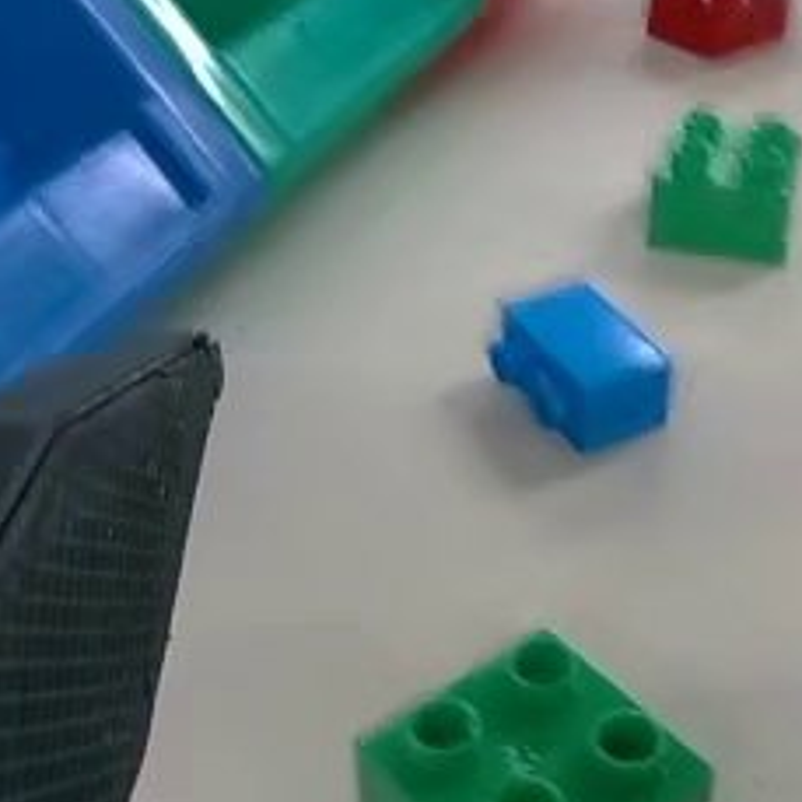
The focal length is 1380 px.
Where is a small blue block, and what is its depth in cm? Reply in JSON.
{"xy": [572, 351], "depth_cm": 25.1}
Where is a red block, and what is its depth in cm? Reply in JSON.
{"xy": [719, 1], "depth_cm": 39.8}
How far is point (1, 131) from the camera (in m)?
0.267
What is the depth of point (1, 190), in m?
0.258
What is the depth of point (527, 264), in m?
0.311
